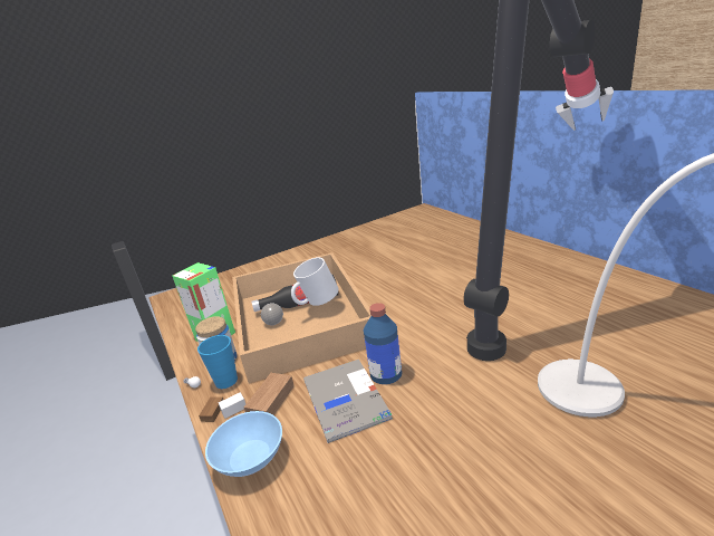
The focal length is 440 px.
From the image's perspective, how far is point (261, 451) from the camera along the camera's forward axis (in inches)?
30.01

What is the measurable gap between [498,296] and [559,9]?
53.9cm

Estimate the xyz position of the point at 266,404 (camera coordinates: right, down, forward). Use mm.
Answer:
(-173, 261, 833)

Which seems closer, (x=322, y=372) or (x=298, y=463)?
(x=298, y=463)

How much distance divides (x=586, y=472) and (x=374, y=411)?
0.35 m

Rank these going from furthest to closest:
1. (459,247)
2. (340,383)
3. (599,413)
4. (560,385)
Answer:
(459,247) → (340,383) → (560,385) → (599,413)

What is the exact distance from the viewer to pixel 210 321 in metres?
0.99

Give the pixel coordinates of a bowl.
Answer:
(244, 443)

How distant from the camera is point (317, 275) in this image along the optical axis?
3.502 ft

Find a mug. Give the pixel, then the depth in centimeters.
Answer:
(315, 284), 107.5 centimeters

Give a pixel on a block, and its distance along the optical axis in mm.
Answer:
(211, 410), 855 mm

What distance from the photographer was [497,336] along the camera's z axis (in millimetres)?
899

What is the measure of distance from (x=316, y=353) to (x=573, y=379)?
1.680 feet

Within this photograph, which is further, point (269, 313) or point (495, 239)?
point (269, 313)

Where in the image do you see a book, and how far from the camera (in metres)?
[346, 400], 0.840 metres

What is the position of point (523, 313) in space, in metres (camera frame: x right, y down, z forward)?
(0.395, 0.107, 1.035)

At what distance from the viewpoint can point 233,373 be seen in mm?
934

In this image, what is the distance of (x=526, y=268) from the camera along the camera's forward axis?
1.23m

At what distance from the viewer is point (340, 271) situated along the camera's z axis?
1203mm

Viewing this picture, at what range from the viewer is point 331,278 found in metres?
1.11

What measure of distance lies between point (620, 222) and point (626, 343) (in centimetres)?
38.7
